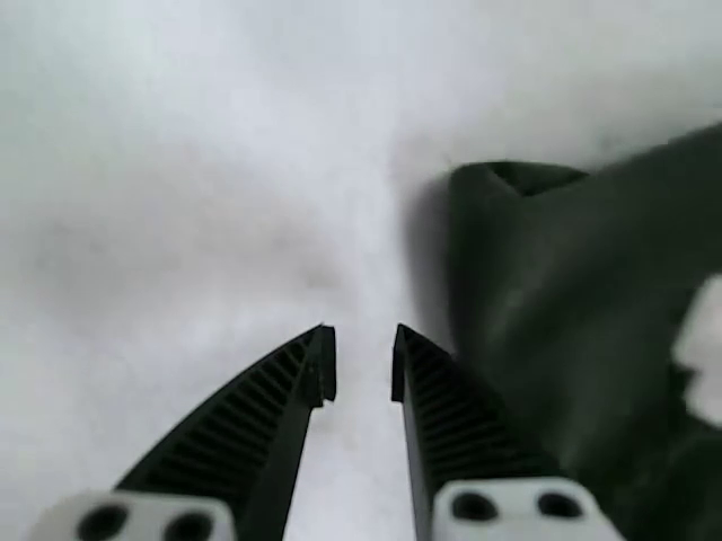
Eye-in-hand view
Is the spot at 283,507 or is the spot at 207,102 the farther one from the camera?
the spot at 207,102
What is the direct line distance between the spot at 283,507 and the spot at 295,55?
9.3 centimeters
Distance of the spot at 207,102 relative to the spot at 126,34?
2.1 centimeters
